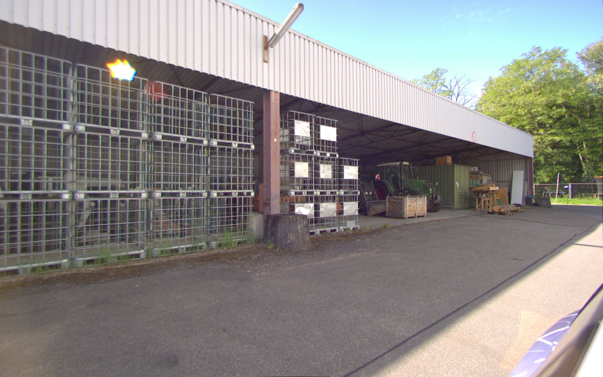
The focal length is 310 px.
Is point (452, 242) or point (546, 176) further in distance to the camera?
point (546, 176)

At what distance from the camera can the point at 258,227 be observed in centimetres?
841

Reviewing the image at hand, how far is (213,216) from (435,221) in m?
9.43

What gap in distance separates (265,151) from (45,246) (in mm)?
5012

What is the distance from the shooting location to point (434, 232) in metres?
10.0

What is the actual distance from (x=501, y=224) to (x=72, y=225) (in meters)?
13.7

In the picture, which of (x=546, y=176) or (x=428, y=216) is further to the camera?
(x=546, y=176)

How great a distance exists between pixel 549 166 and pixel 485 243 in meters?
33.7

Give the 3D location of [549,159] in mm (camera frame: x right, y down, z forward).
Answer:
(26815, -2649, 33232)

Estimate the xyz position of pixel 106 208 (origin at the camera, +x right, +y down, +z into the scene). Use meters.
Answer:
(-4.01, 0.48, 6.56)

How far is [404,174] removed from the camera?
17.9 metres

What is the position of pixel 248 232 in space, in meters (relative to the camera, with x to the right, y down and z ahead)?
(-1.22, 1.13, 7.72)

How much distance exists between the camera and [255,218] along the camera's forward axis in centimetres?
841

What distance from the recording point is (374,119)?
18201mm

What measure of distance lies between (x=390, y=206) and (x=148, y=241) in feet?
34.6

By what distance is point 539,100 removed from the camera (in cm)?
3276

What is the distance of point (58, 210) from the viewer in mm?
6012

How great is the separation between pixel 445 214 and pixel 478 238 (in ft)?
25.9

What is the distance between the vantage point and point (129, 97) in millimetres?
6006

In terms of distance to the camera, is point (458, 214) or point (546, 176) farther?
point (546, 176)

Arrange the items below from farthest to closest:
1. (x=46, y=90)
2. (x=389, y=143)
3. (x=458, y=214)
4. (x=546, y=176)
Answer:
(x=546, y=176) > (x=389, y=143) > (x=458, y=214) > (x=46, y=90)

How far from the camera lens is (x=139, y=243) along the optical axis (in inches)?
306

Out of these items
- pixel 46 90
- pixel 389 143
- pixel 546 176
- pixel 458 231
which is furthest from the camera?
pixel 546 176
